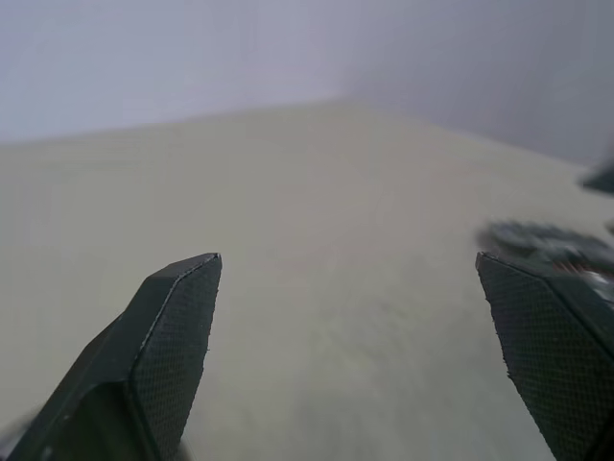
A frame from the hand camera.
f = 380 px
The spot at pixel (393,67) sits 85 centimetres from the camera.
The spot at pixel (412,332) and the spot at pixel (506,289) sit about 14 centimetres from each other.
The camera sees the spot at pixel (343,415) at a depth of 17 centimetres.
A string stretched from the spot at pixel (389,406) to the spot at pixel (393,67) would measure 83 centimetres.
